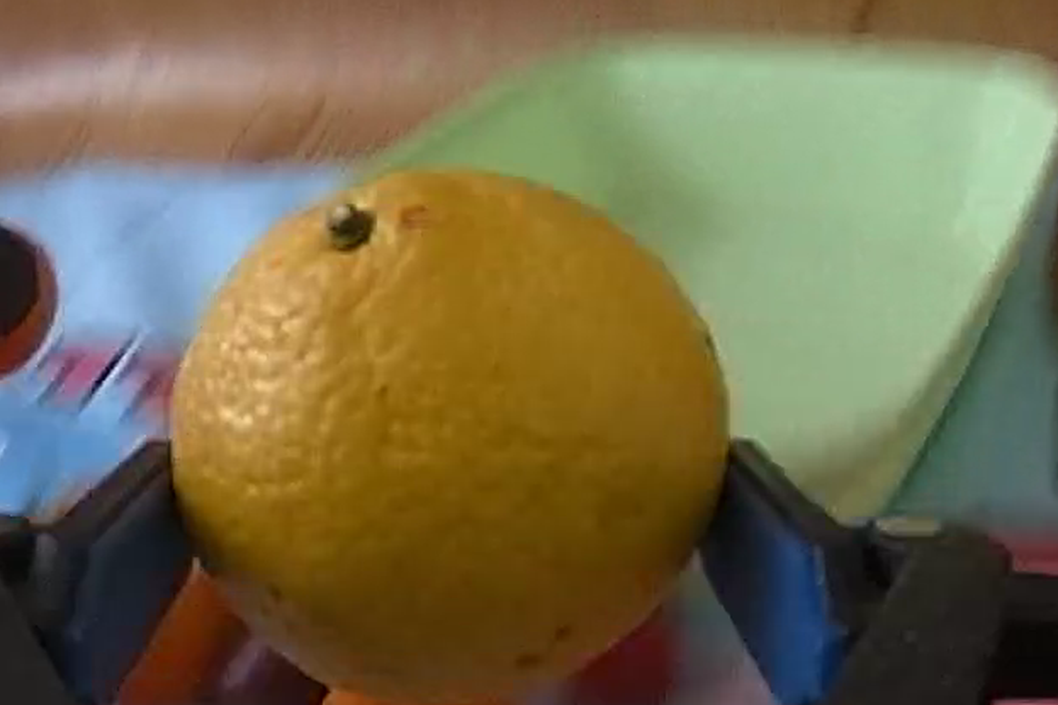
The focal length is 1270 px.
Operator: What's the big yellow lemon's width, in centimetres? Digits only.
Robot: 5.0
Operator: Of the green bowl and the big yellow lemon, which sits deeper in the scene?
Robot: green bowl
